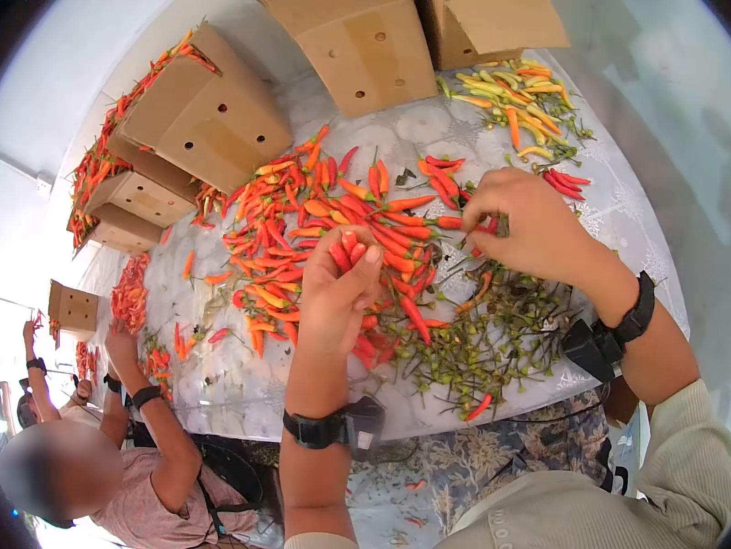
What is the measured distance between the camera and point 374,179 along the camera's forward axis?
0.345 m

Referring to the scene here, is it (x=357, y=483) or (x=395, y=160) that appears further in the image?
(x=357, y=483)

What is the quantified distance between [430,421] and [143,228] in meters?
0.711

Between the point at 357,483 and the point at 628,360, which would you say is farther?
the point at 357,483

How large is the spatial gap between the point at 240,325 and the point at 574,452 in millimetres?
554

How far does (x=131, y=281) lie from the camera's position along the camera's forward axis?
1.781ft

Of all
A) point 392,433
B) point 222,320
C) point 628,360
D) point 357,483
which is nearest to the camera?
point 628,360

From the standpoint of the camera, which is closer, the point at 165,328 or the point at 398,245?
the point at 398,245

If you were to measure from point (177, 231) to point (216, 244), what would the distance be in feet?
0.580

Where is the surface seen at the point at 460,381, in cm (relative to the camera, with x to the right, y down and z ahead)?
(9.2, 10.4, 24.9)

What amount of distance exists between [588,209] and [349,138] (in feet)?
1.125

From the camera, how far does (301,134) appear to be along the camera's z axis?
1.430 ft

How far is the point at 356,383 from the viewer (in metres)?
0.292

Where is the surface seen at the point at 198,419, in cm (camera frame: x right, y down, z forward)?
(-29.0, 24.3, 36.9)

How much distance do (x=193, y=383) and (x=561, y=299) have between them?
0.544 meters

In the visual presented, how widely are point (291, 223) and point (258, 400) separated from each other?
0.250m

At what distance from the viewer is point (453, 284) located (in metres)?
0.285

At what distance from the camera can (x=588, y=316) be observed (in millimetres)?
222

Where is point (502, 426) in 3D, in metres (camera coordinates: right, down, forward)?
(0.223, 0.250, 0.373)

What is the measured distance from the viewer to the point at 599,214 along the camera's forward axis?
0.770 ft

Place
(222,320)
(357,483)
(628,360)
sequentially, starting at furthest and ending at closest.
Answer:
(357,483) > (222,320) > (628,360)

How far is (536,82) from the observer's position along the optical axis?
28.6 centimetres

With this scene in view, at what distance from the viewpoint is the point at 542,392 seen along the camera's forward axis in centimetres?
22.2
